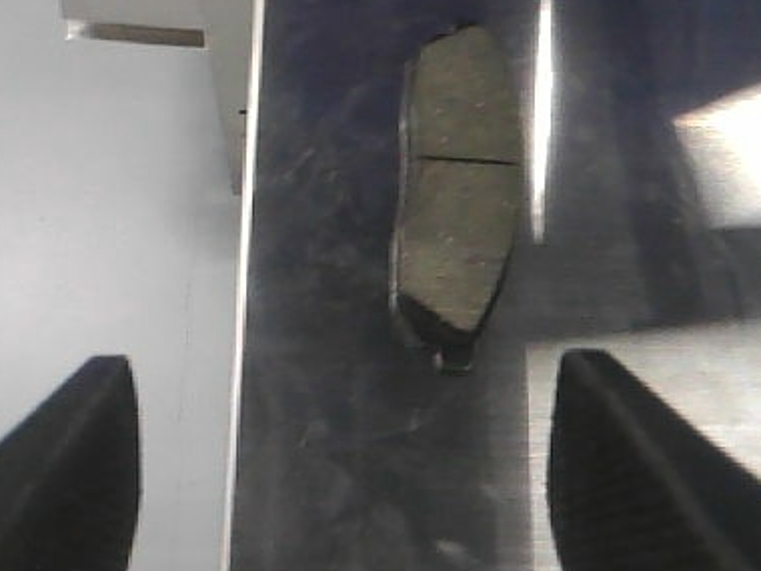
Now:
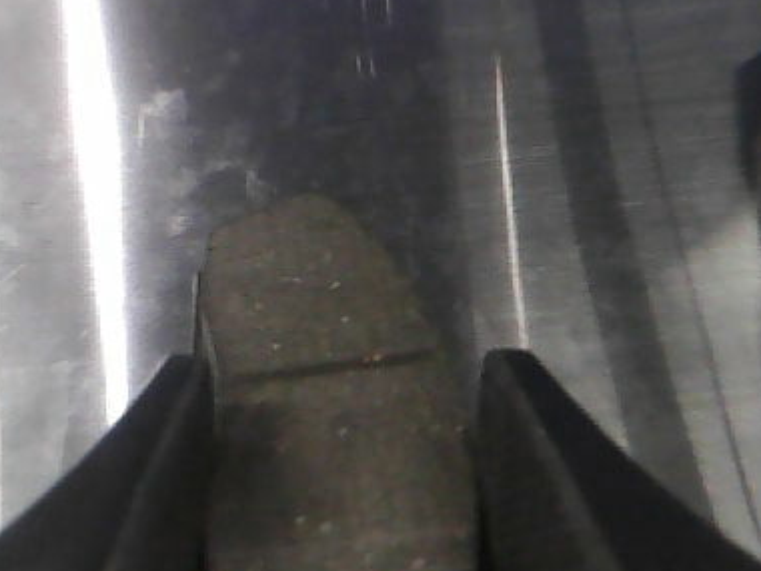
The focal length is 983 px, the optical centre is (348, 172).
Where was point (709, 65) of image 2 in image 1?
out of view
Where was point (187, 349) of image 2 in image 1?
[387, 118]
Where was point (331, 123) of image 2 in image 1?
out of view
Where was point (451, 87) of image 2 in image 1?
out of view
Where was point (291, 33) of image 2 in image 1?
out of view
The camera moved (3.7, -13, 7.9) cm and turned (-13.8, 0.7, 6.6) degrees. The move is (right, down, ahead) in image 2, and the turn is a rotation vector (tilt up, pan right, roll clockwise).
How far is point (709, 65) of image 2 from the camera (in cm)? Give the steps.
Same point in image 1: out of view, so can't triangulate
Depth by eye ~ 23.1 cm
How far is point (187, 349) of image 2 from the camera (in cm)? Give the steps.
Same point in image 1: (387, 118)
Lens distortion: small
Corrected for the turn = (387, 118) rotated by (13.8, -0.7, -6.6) degrees = (356, -131)
Disparity in y = -131 - 349 = -480 px
Pixels from centre = -131 - 172 = -303 px
Depth = (focal length * move down - pixels from centre * move ahead) / disparity = (983 * (-13) - (-303) * 7.9) / (-480) = (-12779 - (-2393.7)) / (-480) = -10385.3 / (-480) = 21.6 cm
